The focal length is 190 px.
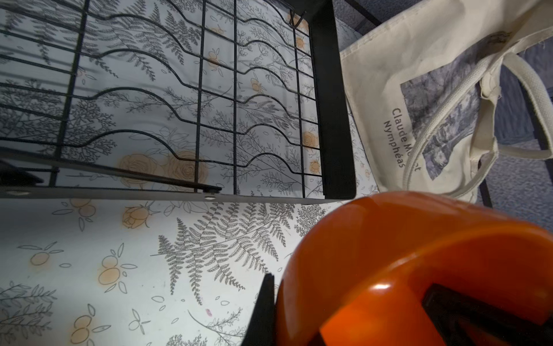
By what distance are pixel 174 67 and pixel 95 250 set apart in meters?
0.17

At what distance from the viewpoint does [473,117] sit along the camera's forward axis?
341mm

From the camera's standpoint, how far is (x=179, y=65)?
0.21m

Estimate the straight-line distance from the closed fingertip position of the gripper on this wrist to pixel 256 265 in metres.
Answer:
0.13

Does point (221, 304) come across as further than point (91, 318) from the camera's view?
Yes

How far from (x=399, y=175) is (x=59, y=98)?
0.42 meters

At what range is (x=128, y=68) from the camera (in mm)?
183

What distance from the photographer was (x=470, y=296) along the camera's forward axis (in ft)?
0.30

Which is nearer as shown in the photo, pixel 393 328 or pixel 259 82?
pixel 393 328

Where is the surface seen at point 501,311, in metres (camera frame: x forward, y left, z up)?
(0.082, -0.094, -0.055)

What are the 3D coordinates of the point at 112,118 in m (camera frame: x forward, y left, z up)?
(0.170, 0.147, 0.044)

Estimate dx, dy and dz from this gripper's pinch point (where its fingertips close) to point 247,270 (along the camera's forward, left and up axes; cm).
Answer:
(11.4, 3.4, -4.9)

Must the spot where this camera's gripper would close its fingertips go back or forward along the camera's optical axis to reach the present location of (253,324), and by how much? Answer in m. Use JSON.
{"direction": "back", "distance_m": 0.030}

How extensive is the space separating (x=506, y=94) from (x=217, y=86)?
0.56 meters

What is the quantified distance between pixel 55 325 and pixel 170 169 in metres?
0.12

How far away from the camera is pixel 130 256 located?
16.1 cm

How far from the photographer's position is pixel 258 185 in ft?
0.77

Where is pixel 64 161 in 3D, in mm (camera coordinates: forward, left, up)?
(147, 163, 8)

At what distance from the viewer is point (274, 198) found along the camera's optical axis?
8.09 inches

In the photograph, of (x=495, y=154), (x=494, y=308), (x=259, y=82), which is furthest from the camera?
(x=495, y=154)

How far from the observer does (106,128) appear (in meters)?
0.17

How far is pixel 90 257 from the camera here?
14.8cm

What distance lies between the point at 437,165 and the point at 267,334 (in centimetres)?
38.5

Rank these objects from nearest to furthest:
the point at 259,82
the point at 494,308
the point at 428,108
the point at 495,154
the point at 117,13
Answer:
1. the point at 494,308
2. the point at 117,13
3. the point at 259,82
4. the point at 428,108
5. the point at 495,154

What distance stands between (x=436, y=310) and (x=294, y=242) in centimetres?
16.1

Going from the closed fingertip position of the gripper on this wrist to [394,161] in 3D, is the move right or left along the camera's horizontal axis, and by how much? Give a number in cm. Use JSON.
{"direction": "right", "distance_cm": 19.5}

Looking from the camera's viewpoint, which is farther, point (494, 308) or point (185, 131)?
point (185, 131)
